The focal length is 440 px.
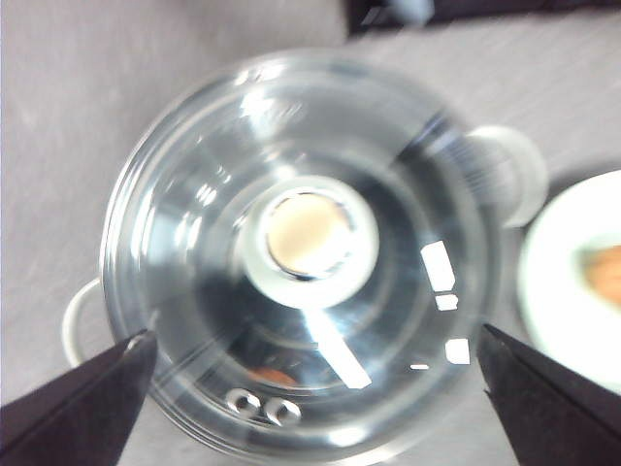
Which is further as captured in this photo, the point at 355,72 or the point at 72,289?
the point at 72,289

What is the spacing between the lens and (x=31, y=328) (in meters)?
0.396

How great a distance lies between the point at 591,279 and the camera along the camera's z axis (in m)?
0.379

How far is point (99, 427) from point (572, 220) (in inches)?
16.88

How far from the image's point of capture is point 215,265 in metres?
0.361

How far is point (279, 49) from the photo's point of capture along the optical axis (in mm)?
434

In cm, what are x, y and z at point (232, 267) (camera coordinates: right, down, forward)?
(-7.6, 2.9, 36.8)

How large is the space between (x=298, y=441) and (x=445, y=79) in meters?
0.351

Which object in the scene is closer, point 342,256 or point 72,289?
point 342,256

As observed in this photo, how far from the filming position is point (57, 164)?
0.419 meters

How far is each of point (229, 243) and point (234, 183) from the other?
0.190 ft

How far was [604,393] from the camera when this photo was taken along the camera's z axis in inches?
3.08

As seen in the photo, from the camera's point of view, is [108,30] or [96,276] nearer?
[96,276]

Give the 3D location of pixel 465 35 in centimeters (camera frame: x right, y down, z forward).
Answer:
(14.1, -19.5, 43.9)

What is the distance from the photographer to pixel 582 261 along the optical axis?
1.329 ft

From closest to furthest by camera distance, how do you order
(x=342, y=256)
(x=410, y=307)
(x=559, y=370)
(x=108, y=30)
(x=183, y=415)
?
(x=559, y=370), (x=342, y=256), (x=183, y=415), (x=410, y=307), (x=108, y=30)

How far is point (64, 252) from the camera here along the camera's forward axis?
406 mm

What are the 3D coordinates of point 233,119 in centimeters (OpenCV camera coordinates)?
(-5.9, -7.3, 28.8)

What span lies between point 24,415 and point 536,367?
0.091m

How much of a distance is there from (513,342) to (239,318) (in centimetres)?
28.5

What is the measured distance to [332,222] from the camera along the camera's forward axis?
0.690 ft

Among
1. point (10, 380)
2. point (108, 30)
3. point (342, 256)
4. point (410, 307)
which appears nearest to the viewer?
point (342, 256)

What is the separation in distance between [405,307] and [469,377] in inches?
4.12
